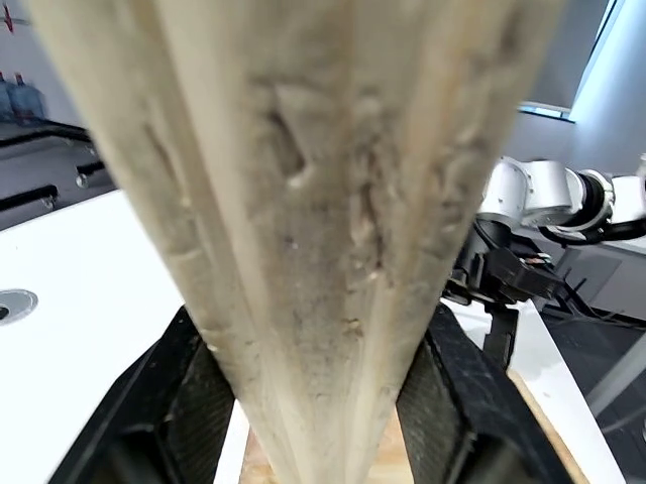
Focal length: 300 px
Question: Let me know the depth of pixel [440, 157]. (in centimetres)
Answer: It's about 4.0 centimetres away.

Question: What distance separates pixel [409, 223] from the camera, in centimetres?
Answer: 4.6 centimetres or so.

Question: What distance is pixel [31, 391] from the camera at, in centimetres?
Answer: Approximately 21.8 centimetres.

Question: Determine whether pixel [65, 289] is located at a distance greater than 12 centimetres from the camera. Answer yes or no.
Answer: yes

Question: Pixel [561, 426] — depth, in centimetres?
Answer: I'd say 29.1 centimetres.

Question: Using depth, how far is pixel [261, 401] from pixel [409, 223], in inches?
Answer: roughly 2.2 inches

